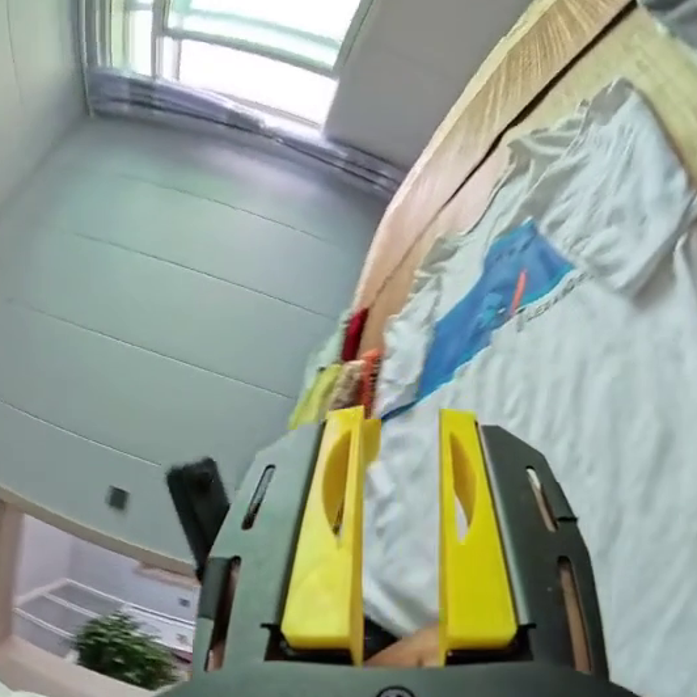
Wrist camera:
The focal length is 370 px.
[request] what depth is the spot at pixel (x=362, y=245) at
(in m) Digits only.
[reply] 2.50
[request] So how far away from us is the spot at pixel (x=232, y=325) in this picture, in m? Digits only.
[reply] 2.05
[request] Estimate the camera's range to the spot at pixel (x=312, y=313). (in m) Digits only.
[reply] 2.21
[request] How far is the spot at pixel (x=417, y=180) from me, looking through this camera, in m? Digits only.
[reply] 1.37
